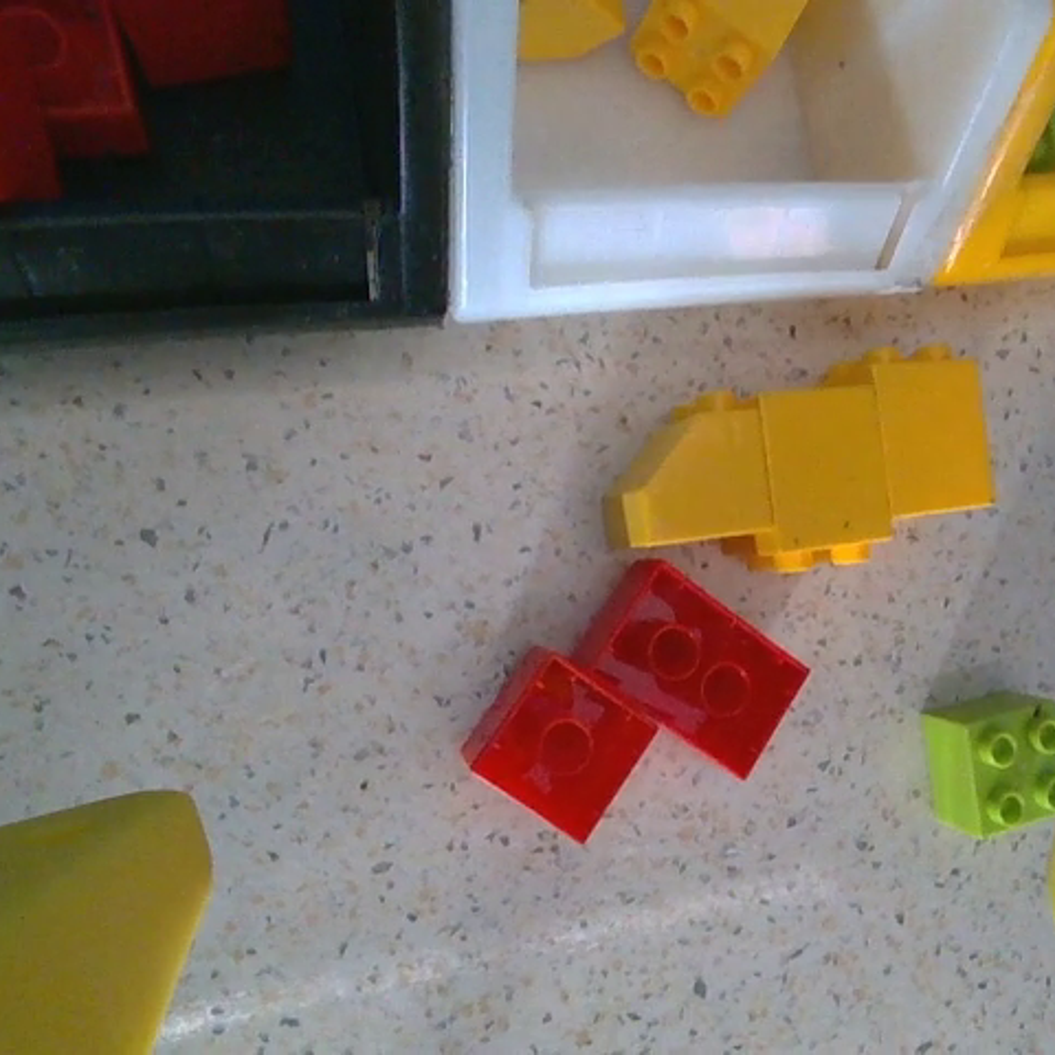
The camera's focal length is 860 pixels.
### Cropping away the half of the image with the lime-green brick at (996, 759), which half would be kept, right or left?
left

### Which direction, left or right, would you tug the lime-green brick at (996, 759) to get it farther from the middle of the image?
right

